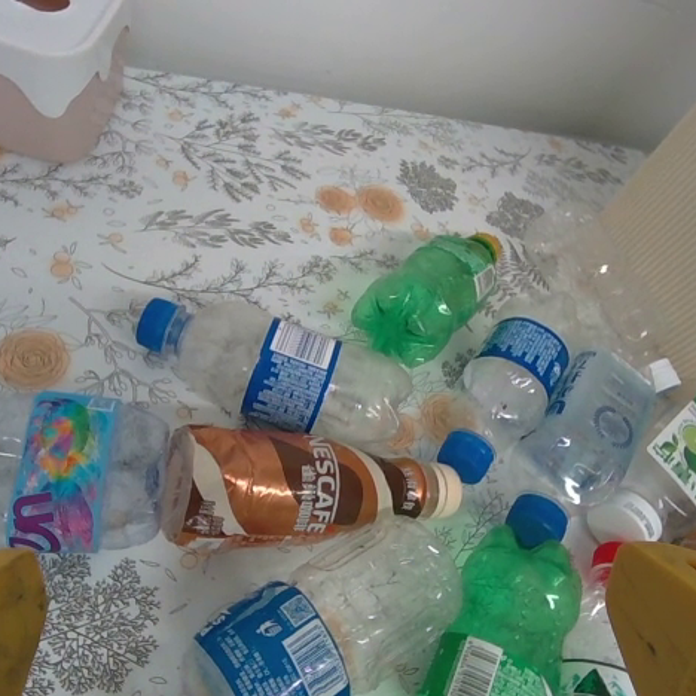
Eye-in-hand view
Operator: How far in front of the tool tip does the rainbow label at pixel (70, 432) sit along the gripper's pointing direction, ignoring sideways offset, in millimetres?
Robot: ~154 mm
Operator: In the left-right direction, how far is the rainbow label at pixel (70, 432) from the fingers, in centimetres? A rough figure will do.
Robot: 11 cm left
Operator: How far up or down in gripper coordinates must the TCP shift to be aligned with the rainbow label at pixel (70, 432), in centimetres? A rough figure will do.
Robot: 7 cm down
